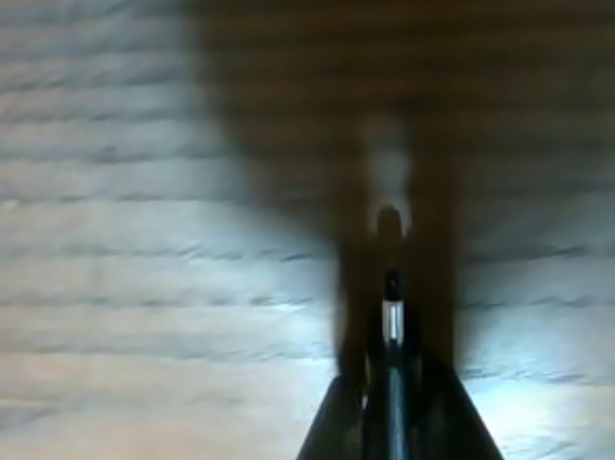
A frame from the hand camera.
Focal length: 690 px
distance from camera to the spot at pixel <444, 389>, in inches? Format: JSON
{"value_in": 3.3}
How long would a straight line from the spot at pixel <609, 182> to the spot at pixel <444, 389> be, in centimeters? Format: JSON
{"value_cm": 3.1}
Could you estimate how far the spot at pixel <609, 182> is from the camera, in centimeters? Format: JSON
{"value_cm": 7.1}
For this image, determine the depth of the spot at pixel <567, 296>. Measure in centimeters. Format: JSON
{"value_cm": 8.2}
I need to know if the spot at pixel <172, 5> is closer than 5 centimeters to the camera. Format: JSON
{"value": false}
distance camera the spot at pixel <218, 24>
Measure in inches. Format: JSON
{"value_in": 2.6}
